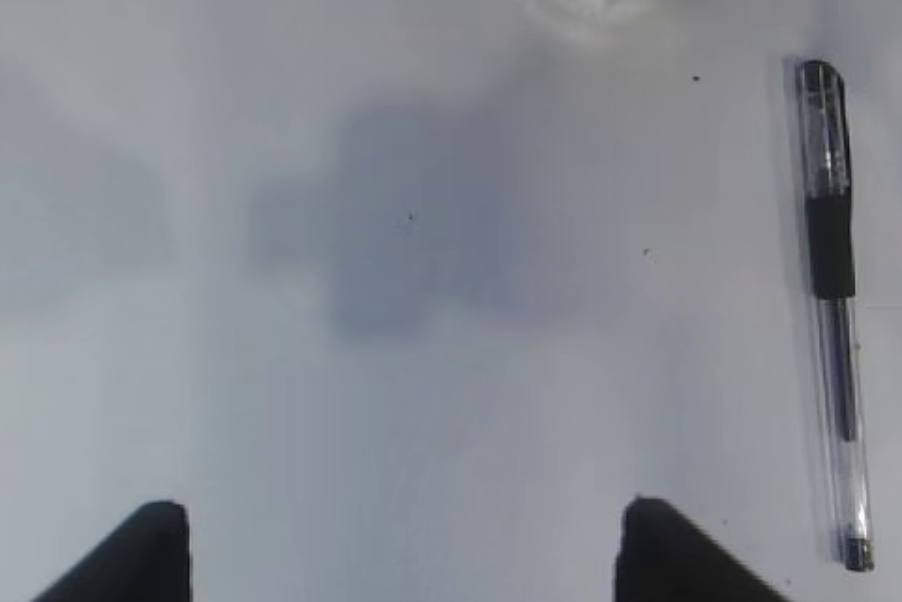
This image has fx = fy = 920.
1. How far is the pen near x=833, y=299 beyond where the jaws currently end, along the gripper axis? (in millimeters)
158 millimeters
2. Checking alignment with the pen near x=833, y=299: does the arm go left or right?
Right
